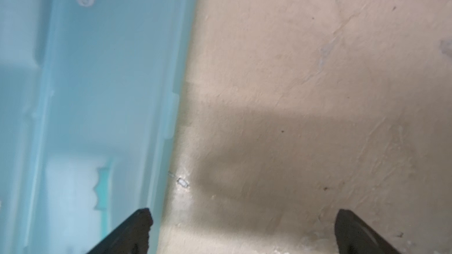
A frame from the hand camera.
Q: if the hand moves 4.7 in straight ahead, does it still fall short of the light blue pencil case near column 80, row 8
Yes or no?
A: no
Q: is the light blue pencil case left of the jaws
Yes or no?
A: yes
